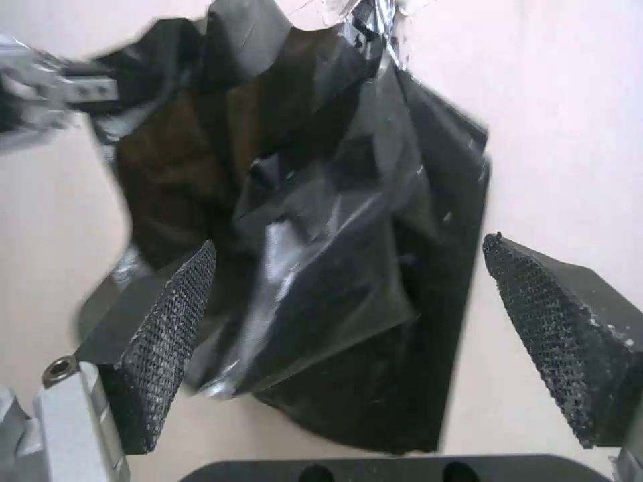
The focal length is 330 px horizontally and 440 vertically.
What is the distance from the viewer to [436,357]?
0.389 m

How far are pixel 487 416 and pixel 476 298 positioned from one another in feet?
0.354

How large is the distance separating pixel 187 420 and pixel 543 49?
652 mm

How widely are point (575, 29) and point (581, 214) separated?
13.2 cm

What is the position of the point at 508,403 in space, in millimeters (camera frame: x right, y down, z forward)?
(214, 141, 370)

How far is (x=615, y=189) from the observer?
1.002 ft

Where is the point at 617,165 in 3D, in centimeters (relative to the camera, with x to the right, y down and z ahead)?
(27.7, -5.2, 30.2)

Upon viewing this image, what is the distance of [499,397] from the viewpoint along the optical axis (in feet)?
1.227

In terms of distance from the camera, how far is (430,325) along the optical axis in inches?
15.04

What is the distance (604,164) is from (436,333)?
0.207m

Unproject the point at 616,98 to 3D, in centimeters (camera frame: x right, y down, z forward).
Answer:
(27.0, -9.7, 29.5)

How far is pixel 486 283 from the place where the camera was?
1.197ft

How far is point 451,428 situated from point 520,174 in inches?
9.44

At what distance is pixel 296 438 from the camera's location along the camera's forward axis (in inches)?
19.41

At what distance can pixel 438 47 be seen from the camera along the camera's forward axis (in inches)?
13.61

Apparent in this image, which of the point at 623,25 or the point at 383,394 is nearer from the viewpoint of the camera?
the point at 623,25

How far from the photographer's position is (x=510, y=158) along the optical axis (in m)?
0.336

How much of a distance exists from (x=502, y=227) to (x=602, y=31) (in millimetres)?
155

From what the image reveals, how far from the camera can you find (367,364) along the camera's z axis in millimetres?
390
